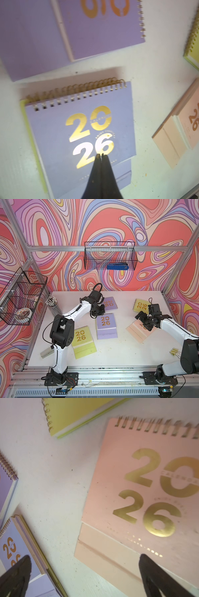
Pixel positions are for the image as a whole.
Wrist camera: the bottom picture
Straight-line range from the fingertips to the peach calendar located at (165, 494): 11.4 centimeters.
